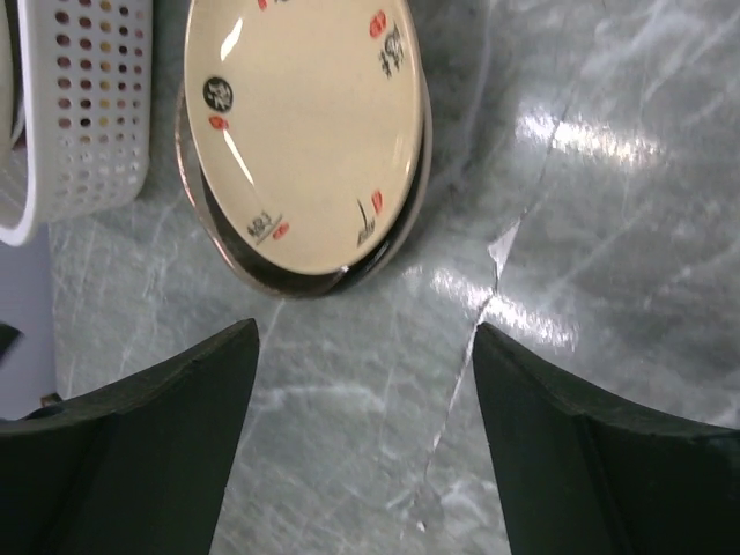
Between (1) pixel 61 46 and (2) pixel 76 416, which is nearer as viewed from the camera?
(2) pixel 76 416

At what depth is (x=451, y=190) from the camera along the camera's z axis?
20.2 cm

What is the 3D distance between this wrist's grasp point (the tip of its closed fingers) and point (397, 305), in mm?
84

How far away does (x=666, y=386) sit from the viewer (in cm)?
16.4

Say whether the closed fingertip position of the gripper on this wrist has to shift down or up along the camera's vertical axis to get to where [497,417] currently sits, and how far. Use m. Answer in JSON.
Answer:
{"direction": "down", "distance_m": 0.018}

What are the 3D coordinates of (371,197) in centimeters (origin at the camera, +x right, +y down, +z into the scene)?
(-0.3, -3.3, 19.6)

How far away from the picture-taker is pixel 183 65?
30.5cm

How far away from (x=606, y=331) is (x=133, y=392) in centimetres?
16.0

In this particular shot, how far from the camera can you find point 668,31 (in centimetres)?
14.6

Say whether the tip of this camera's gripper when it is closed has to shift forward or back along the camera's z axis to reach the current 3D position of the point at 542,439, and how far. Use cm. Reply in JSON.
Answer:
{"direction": "back", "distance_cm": 6.6}

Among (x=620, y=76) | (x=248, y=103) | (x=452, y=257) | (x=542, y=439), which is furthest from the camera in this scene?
(x=248, y=103)

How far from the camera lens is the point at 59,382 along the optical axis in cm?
58.3

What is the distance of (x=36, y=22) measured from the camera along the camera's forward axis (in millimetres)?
244

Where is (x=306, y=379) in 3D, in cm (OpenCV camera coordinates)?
(-4.5, 6.6, 28.4)

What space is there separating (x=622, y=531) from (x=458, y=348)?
15.4 centimetres

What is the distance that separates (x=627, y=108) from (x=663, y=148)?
0.061 feet

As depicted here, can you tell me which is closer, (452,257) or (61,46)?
(452,257)

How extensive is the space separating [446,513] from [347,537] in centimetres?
8.7

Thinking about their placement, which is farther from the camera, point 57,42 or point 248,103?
point 57,42

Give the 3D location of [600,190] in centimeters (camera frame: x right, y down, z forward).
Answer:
(8.2, -3.1, 16.6)

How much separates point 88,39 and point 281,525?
1.138 ft

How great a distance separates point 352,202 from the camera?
0.21 m

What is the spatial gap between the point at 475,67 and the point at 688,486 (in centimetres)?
17.5

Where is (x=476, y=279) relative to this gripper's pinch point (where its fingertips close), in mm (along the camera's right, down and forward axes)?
(49, -17, 53)

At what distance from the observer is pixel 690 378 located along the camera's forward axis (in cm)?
15.9

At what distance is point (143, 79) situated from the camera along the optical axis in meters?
0.31

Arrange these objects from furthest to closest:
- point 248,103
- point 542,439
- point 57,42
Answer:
point 57,42, point 248,103, point 542,439
